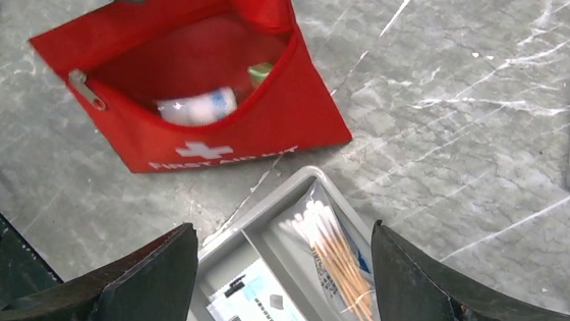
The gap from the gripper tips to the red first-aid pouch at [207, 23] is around 7.1 inches.
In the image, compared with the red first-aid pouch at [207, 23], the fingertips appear lower.
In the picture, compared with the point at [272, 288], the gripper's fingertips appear higher.
